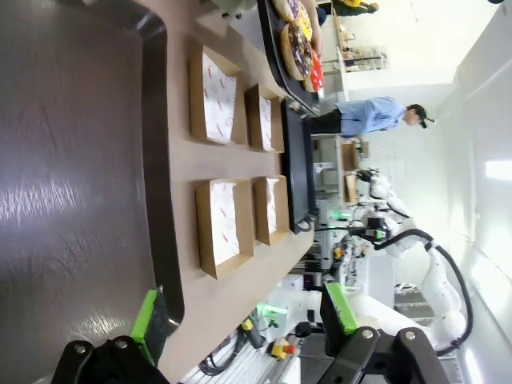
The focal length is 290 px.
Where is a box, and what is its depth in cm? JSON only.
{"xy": [212, 266], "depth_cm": 42.0}
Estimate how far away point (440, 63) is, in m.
3.359
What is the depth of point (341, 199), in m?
2.560
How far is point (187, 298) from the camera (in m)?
0.395
